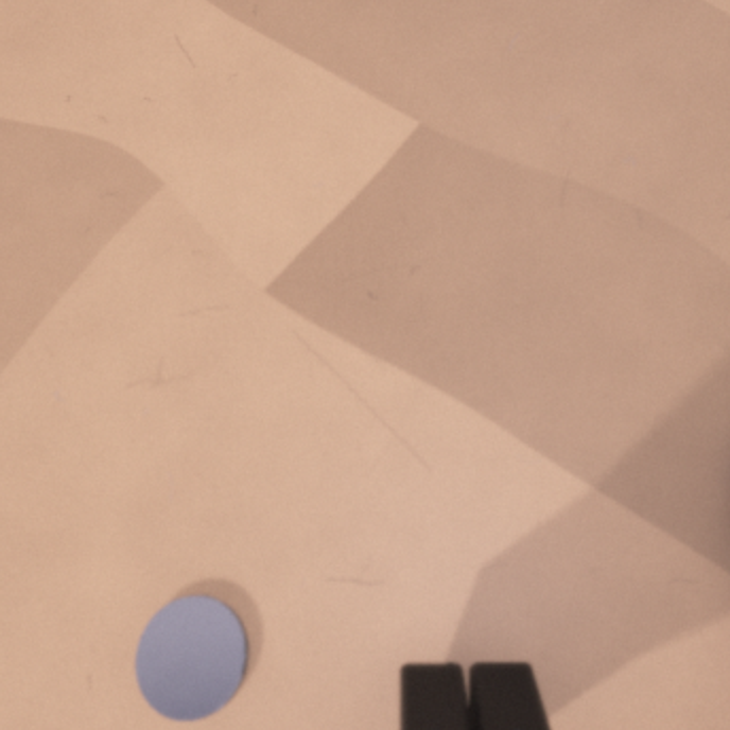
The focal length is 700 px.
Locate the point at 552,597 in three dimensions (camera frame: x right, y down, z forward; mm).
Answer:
(32, 39, 115)

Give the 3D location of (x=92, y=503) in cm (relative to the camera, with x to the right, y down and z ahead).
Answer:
(-5.2, 2.7, 13.8)

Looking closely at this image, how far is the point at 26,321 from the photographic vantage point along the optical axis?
155 mm

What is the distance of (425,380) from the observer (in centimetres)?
13.2

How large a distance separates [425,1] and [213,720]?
0.16 m

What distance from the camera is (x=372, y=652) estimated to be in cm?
11.8

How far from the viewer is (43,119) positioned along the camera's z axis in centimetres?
17.3

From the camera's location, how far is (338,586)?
0.12 m

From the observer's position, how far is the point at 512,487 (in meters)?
0.12

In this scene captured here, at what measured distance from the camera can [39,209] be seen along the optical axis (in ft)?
0.54

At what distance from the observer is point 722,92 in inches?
5.46
